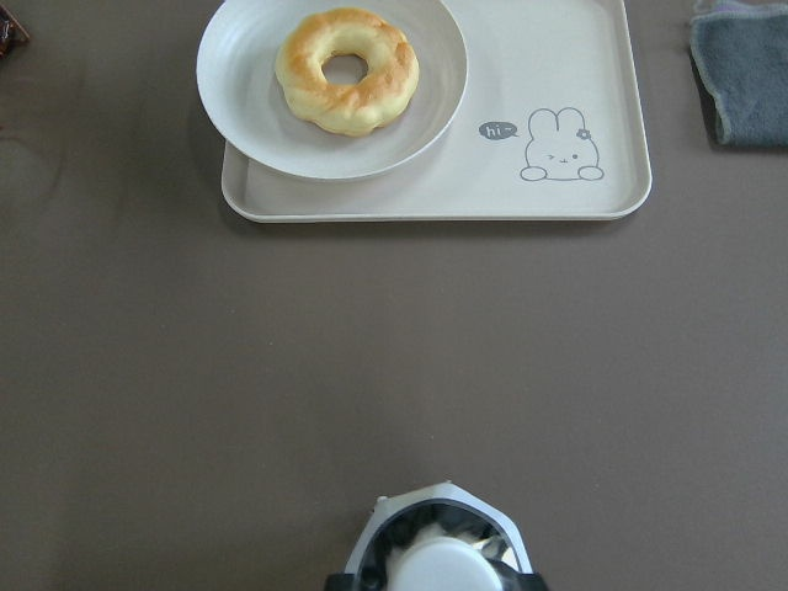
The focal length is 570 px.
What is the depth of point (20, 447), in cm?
36.9
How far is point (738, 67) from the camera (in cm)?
43.5
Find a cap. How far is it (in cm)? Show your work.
Location: (441, 566)
Opposite edges: (395, 563), (490, 563)
Apparent size = 490 - 395 = 95 px
Real size ≈ 3.2 cm
Distance = focal length × real size / apparent size = 570 × 3.2 / 95 = 19.2 cm
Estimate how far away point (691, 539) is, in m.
0.33
